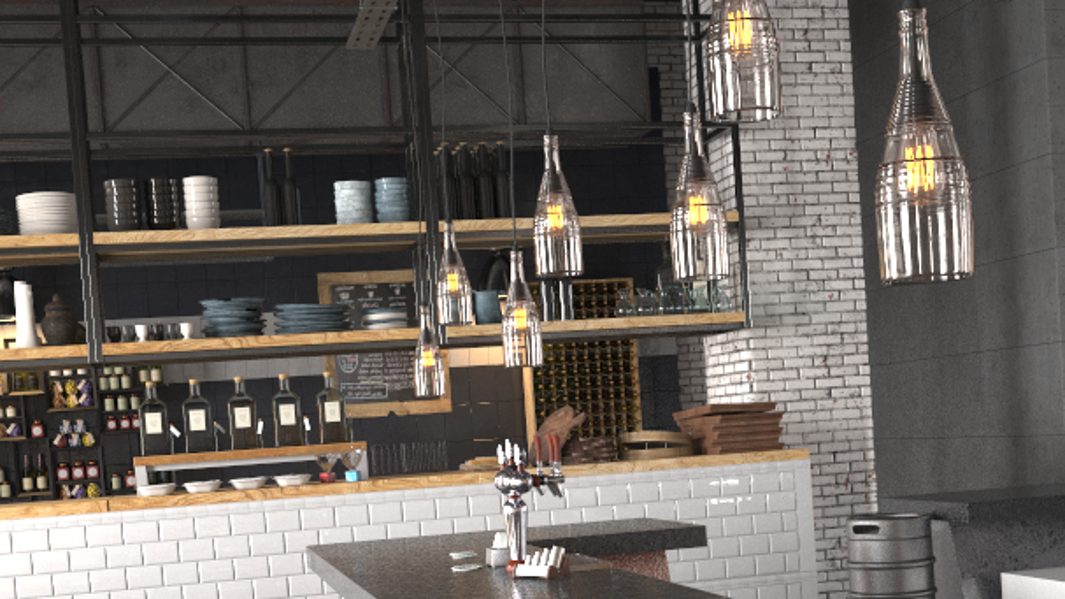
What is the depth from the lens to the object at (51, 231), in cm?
864.6
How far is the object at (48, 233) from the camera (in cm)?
864.6
